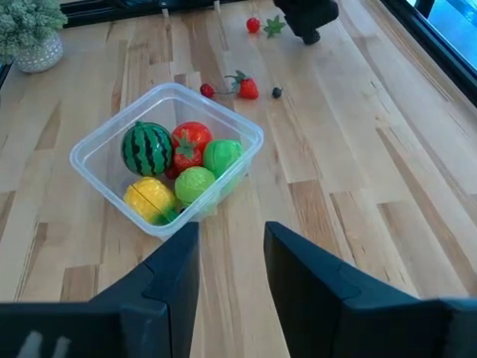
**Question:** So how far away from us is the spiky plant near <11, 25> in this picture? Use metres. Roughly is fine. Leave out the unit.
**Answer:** 0.52

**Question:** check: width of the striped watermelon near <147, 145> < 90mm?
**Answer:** yes

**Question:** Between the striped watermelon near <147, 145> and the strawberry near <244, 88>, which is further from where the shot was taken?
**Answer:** strawberry

